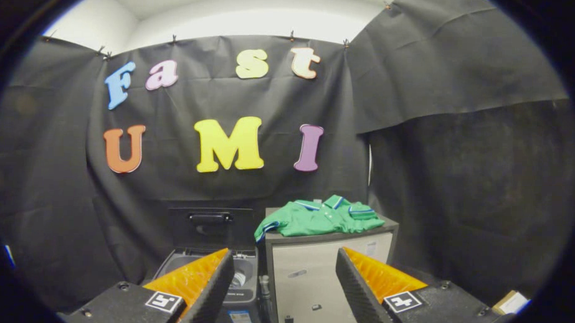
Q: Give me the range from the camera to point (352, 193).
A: Its depth is about 1.187 meters.
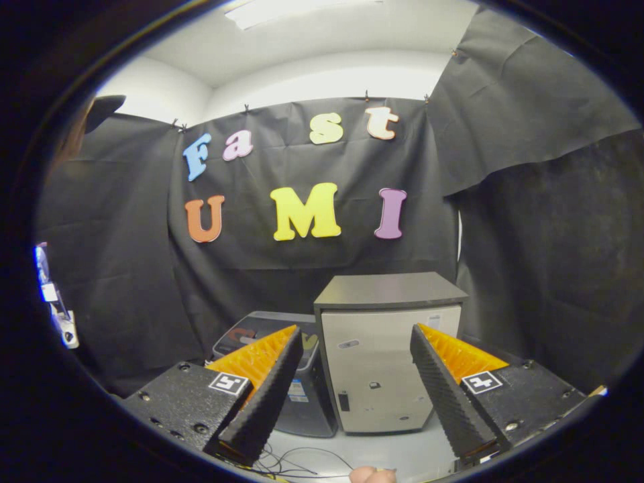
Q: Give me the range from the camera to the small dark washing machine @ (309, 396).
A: Its depth is about 0.608 meters.
